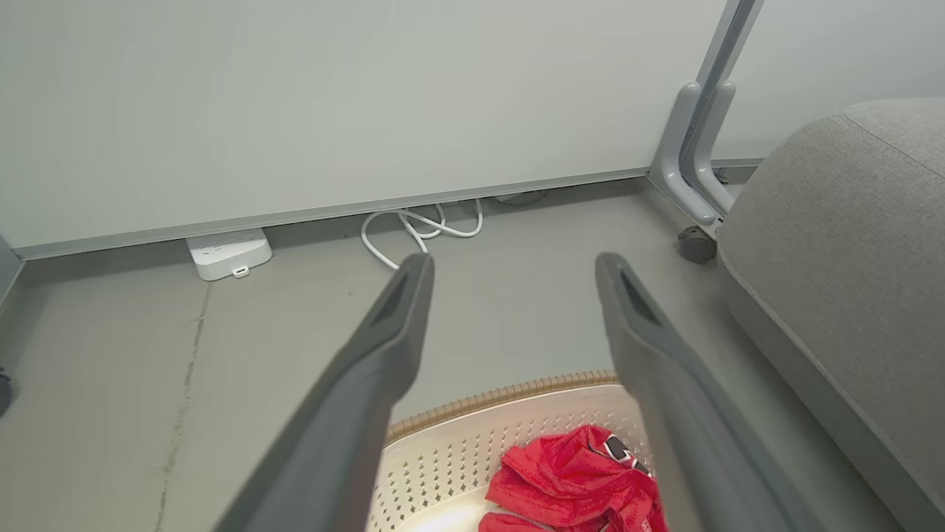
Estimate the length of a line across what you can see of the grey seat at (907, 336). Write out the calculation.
Physical size ≈ 44.0 cm
Endpoints: (907, 100), (907, 531)
Apparent size = 531 - 100 = 431 px
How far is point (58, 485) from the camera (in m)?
0.379
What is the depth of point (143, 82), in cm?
42.3
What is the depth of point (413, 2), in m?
0.471
